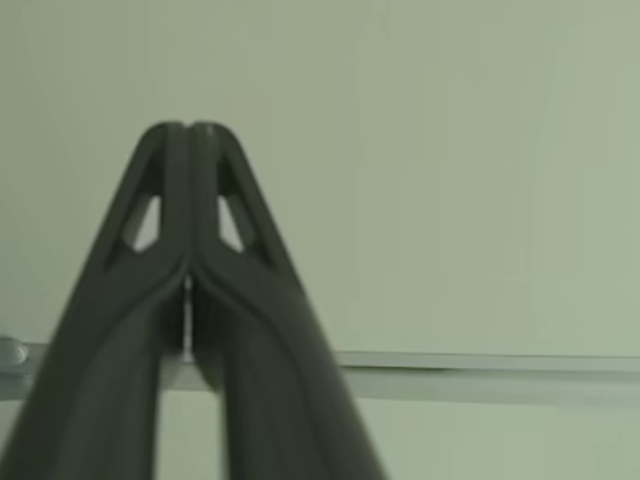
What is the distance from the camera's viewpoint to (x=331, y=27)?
0.64 meters

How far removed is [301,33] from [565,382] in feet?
1.74

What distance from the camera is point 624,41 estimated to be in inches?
25.68

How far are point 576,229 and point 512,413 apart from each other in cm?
29.2

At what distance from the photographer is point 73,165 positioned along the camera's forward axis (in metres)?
0.73

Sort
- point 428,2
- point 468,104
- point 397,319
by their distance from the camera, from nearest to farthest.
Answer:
point 428,2 < point 468,104 < point 397,319

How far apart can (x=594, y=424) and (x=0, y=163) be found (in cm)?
73.3

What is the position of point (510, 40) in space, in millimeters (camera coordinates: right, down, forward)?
(151, -160, 650)

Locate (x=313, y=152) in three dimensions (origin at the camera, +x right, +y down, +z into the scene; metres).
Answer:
(-0.004, -0.081, 0.731)

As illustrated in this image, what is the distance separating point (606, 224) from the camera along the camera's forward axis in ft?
2.62

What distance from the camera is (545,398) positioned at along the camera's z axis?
3.231 ft

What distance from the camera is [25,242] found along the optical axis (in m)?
0.80

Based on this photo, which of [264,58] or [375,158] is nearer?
[264,58]

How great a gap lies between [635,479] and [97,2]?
0.89 metres

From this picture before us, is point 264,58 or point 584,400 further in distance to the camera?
point 584,400

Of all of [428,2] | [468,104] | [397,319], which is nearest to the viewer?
[428,2]

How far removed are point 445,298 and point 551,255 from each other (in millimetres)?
113

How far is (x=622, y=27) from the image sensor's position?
64.3 centimetres

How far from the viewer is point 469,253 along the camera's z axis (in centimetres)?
82.9

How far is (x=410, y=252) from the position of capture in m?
0.82

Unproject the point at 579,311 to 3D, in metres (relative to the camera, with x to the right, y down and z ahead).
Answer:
(0.259, 0.066, 0.890)

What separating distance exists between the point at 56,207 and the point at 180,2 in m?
0.27
